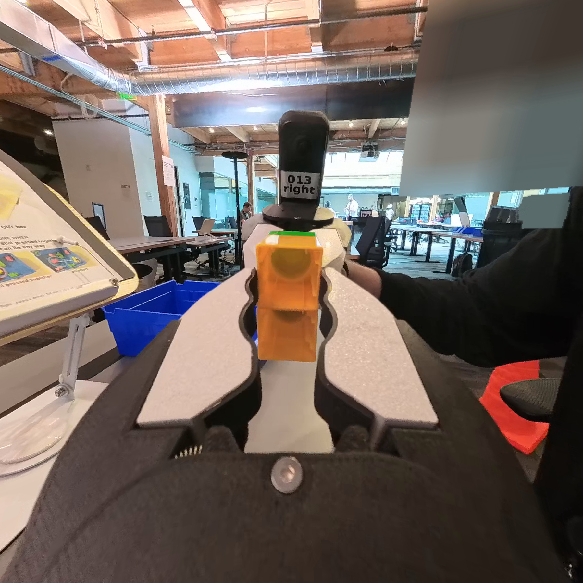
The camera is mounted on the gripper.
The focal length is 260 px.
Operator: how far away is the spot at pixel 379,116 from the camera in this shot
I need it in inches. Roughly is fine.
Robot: About 146 inches.
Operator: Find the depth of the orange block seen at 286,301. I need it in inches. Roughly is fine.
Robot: The camera is 5 inches from the orange block seen at 286,301.
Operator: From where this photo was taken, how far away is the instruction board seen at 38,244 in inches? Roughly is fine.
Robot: It's roughly 12 inches from the lens.
